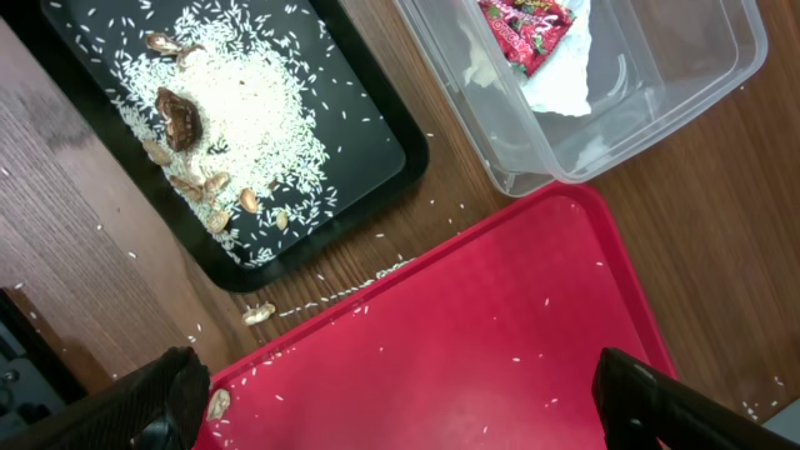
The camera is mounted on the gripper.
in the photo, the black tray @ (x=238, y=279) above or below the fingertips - above
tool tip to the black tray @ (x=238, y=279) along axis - 7.9 in
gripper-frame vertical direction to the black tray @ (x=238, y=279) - down
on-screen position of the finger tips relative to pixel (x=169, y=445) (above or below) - above
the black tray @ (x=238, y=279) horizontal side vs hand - left
